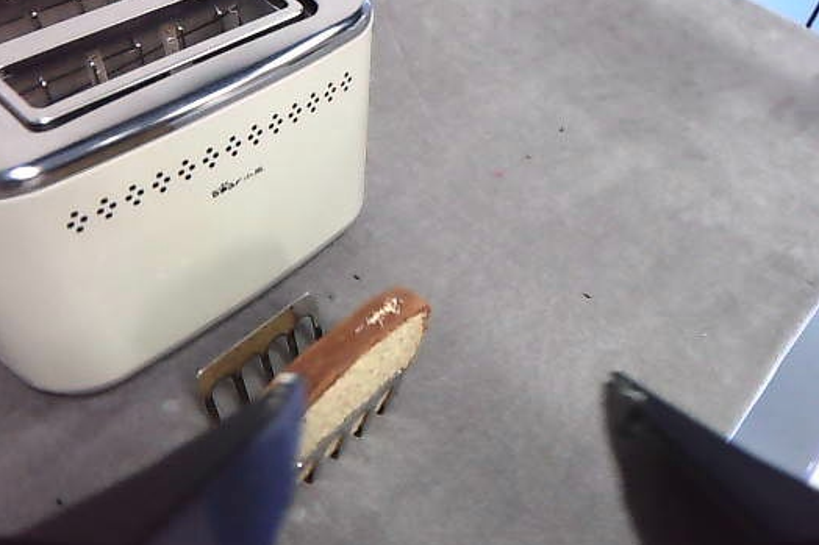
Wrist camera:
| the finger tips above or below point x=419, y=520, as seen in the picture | above |
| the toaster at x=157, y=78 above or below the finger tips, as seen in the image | above |
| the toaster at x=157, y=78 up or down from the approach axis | up |
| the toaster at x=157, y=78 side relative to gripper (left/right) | left |
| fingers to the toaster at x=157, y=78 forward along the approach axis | 8.6 in |
